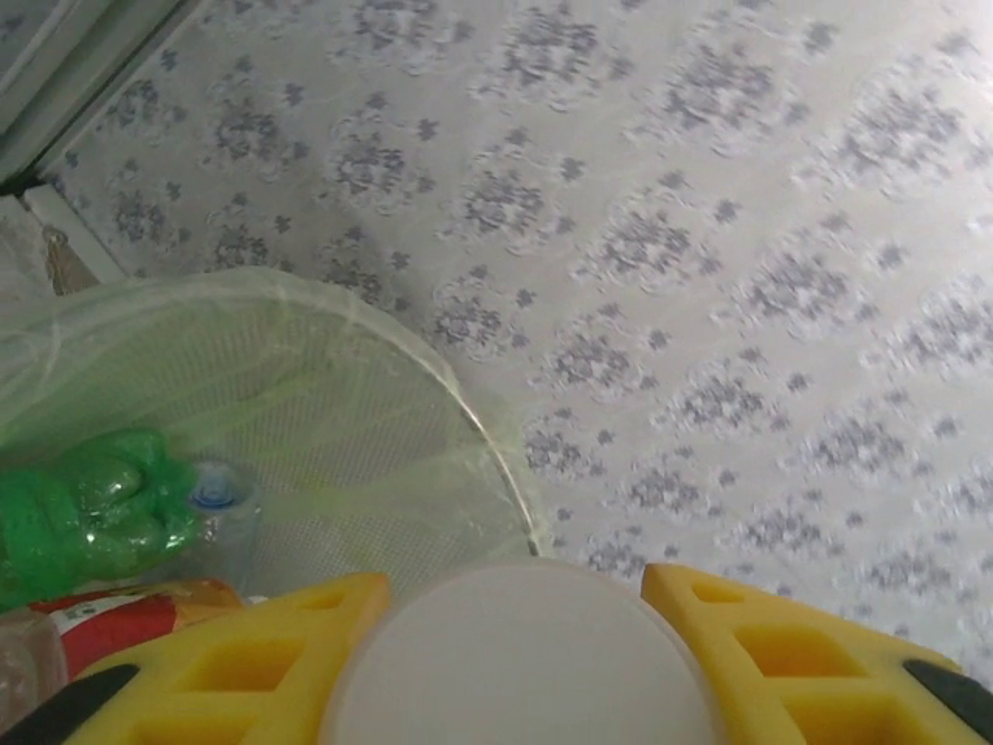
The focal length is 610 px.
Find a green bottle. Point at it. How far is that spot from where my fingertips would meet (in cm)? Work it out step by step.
Where the fingertips would meet: at (512, 602), depth ≈ 9.3 cm
Green bottle: at (93, 512), depth ≈ 23.8 cm
Ahead = object depth - fingertip depth = 23.8 - 9.3 = 14.5 cm
Right of the fingertips ≈ -16.4 cm
Down from the fingertips ≈ 2.0 cm
Straight-line distance = √(ahead² + right² + down²) = √(14.5² + (-16.4)² + 2.0²) = 22.0 cm
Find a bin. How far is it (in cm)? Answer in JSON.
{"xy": [466, 416], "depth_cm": 28.1}
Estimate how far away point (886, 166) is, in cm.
29.5
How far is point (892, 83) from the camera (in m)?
0.277
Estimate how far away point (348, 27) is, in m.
0.333
